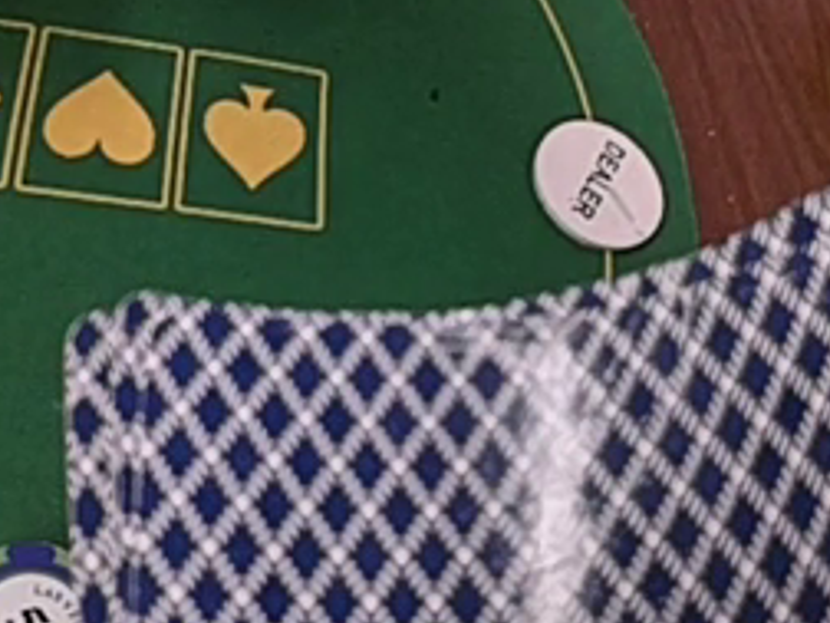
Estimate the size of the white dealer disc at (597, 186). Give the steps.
Physical span: about 4.8 cm
Edge pixels: (546, 135), (651, 240)
Span in pixels = sqrt((651 - 546)^2 + (240 - 135)^2) = 148 px
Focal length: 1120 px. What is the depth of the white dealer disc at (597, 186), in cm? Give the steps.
Depth = focal length * physical span / span in pixels = 1120 * 4.8 / 148 = 36.3 cm
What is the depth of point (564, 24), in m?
0.386
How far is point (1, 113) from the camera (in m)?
0.279
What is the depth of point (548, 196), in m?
0.351
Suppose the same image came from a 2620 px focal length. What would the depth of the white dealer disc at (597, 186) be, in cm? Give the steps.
Depth = focal length * physical span / span in pixels = 2620 * 4.8 / 148 = 85.0 cm
